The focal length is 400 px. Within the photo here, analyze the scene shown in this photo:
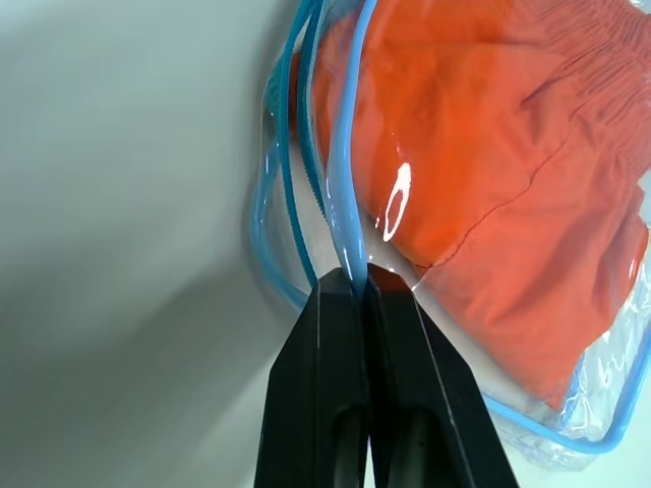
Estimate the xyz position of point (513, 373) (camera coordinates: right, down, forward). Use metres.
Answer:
(0.069, 0.047, 0.144)

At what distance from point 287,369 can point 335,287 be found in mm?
20

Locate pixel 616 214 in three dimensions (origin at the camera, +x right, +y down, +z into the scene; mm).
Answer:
(128, -13, 173)

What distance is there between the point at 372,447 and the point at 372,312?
23mm

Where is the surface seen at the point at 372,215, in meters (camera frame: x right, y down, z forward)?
(0.015, -0.008, 0.117)

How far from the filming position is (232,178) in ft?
0.35

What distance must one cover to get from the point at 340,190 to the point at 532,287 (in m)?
0.10

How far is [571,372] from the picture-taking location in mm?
151

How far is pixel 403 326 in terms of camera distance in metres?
0.07

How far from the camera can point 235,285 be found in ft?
0.34

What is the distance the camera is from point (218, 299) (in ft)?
0.33

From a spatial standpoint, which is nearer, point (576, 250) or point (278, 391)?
point (278, 391)

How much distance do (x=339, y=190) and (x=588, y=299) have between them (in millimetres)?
129

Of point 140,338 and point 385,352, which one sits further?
point 140,338

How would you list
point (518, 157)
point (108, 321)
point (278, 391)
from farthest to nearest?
point (518, 157)
point (108, 321)
point (278, 391)

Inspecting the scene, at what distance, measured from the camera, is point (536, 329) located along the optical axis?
0.468 feet

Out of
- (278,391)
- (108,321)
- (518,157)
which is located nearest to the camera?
(278,391)

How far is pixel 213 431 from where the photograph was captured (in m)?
0.09

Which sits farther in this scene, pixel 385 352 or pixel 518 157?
pixel 518 157

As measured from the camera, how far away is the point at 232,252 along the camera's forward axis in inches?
4.09

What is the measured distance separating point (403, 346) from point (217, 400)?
2.06 inches

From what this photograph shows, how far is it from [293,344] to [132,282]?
4.5 cm

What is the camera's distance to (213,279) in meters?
0.10
